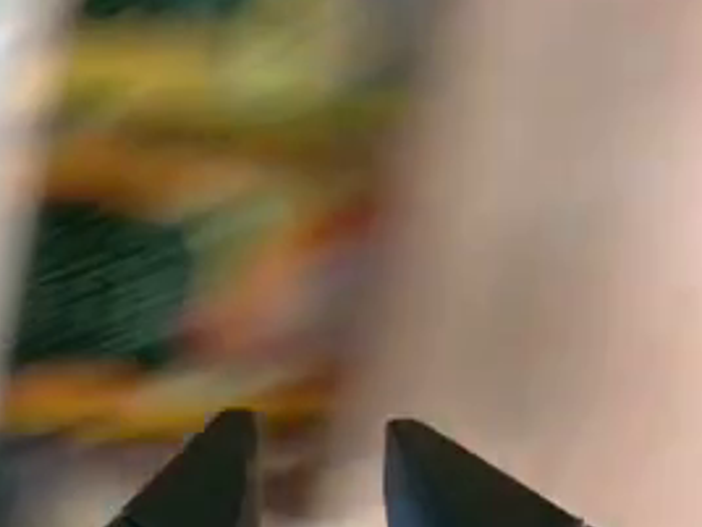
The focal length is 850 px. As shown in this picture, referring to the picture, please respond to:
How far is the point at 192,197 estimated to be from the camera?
187 mm

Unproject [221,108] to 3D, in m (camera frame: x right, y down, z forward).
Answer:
(-0.029, -0.034, 0.185)

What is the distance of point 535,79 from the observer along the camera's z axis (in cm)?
23.5

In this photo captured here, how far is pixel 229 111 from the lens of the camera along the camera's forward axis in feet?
0.611

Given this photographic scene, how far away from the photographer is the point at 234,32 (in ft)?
0.599

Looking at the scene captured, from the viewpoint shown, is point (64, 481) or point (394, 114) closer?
point (394, 114)

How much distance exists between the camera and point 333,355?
207 millimetres

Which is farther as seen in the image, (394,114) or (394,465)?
(394,114)

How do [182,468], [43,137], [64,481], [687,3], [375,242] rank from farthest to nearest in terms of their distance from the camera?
[64,481], [687,3], [375,242], [43,137], [182,468]

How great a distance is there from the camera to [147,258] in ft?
0.609

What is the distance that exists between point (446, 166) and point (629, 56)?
0.054 m

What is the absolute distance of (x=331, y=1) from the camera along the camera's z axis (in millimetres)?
189

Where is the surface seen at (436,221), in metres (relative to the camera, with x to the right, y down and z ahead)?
(0.023, -0.011, 0.241)

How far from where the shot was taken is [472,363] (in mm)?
244

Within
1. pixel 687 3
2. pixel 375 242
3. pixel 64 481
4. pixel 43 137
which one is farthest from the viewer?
pixel 64 481

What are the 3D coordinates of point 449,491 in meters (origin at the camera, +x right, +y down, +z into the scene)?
(0.009, 0.022, 0.083)

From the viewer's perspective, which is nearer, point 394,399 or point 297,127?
point 297,127

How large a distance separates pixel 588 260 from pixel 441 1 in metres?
0.083

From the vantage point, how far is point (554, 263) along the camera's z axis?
0.783 ft

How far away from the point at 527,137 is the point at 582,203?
0.075 ft

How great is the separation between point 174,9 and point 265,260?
0.194 ft

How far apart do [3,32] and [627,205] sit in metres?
0.188

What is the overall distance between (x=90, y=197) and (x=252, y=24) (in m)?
0.052
